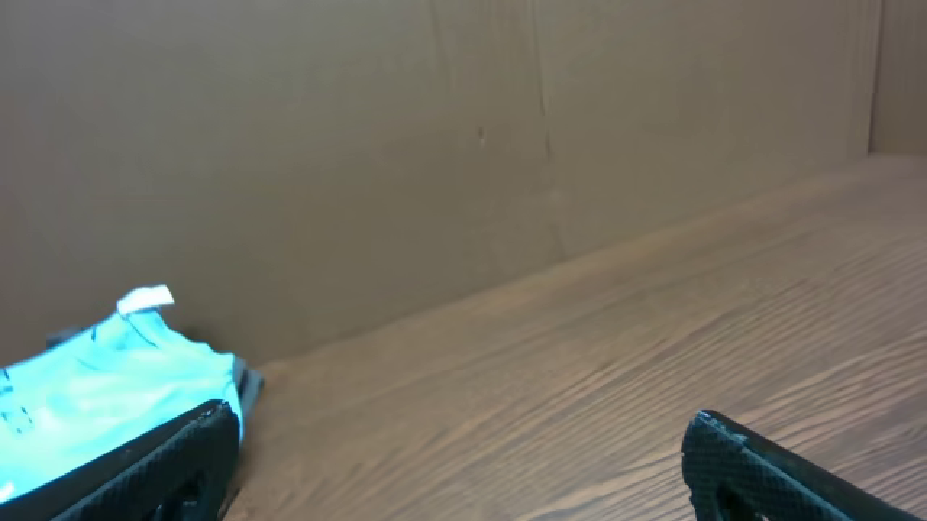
The forward distance from the fingertips along the gripper's pointing direction to the blue cloth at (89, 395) is 0.231 m.
To be in line with the blue cloth, the fingertips should slide 0.317 m to the left.
